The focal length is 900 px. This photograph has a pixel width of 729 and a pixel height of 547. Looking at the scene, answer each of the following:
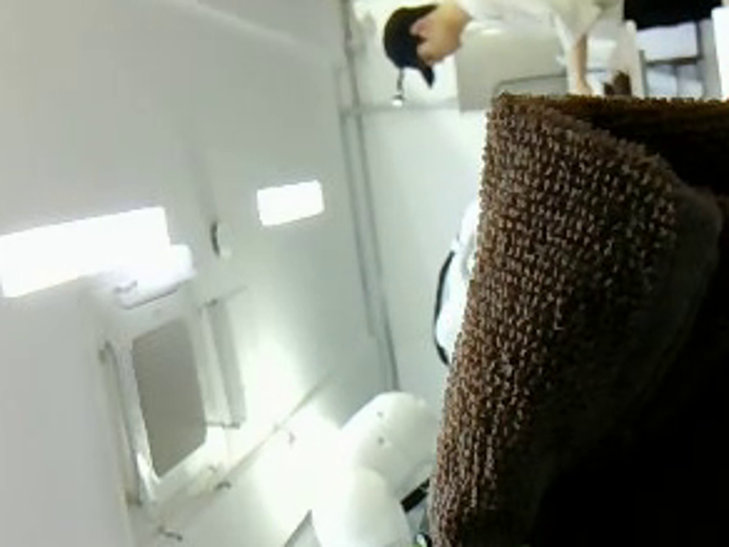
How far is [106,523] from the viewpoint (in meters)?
2.76

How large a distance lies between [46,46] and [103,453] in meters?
1.34

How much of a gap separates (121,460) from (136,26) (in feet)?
5.42

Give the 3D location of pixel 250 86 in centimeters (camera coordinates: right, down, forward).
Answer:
(-55.9, -91.4, 437.4)

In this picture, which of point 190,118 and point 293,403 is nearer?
point 190,118

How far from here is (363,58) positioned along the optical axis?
17.773 feet

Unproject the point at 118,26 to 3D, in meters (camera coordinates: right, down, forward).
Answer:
(-0.933, -0.935, 3.283)

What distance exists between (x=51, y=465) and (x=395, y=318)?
10.354ft

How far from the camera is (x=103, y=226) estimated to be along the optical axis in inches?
119.71

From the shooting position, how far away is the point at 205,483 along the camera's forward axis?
3.42 meters

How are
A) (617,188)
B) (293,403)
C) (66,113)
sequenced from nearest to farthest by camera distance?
1. (617,188)
2. (66,113)
3. (293,403)

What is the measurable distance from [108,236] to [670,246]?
3089mm

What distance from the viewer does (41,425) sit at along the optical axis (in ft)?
8.36

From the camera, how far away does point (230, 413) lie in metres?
3.71

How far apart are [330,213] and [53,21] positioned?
8.130ft

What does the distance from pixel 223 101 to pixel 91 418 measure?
1.81m

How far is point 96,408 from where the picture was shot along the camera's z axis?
9.285 feet

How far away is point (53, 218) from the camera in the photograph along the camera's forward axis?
2776mm

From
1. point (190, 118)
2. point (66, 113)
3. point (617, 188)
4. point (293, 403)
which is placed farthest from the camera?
point (293, 403)

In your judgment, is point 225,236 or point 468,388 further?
point 225,236

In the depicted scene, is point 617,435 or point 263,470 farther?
point 263,470

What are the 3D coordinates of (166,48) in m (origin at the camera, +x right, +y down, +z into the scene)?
(-0.824, -0.928, 3.638)

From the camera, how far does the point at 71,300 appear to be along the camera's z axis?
280.4cm
